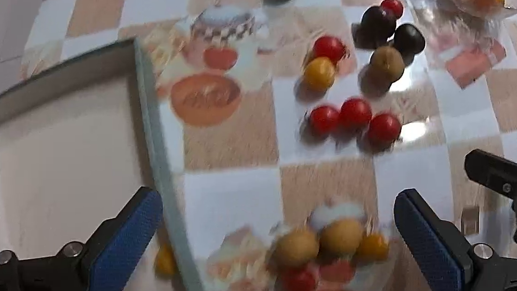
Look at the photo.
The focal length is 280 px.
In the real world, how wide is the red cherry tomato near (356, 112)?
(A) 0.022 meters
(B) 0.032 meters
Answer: A
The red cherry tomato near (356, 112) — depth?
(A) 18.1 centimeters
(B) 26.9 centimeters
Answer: A
